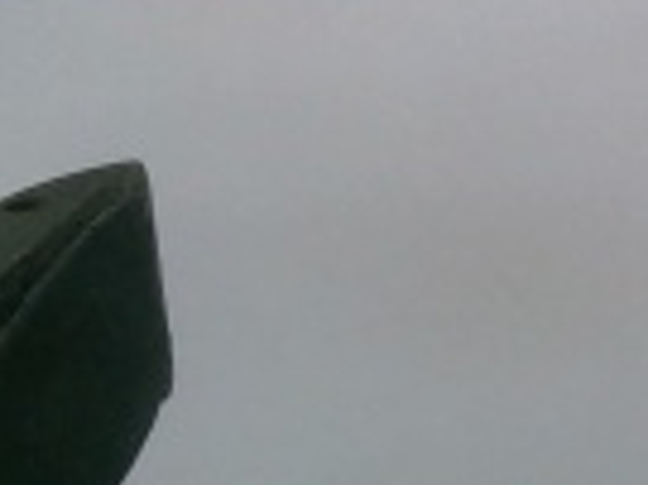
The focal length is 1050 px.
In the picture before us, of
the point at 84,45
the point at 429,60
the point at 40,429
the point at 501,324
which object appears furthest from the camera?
the point at 84,45

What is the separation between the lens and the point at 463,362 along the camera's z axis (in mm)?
232

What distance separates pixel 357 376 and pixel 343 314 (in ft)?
0.072

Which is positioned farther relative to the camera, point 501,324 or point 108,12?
point 108,12

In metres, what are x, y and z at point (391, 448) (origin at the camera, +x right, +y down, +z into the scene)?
(0.014, 0.041, 0.216)

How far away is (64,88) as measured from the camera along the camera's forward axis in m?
0.356

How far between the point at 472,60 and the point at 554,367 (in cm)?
15.2

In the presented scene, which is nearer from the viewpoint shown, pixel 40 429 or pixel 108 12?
pixel 40 429

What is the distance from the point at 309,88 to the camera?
0.343m

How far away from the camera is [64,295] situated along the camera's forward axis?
8.2 centimetres

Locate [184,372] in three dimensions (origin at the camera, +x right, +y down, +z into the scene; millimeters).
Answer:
(-28, 28, 242)

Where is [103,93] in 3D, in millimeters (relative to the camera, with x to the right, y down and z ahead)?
(-68, -48, 352)

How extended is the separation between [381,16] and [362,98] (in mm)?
62

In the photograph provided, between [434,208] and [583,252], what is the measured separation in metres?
0.044

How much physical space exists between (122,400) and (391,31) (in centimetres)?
30.0

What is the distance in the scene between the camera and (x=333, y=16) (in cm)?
38.8

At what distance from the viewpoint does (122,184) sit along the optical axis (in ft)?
0.298

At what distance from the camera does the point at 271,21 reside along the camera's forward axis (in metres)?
0.389

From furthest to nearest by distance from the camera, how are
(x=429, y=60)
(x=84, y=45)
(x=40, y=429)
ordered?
(x=84, y=45)
(x=429, y=60)
(x=40, y=429)

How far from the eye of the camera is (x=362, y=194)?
290mm

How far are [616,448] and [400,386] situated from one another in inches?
1.91

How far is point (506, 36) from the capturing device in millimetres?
365
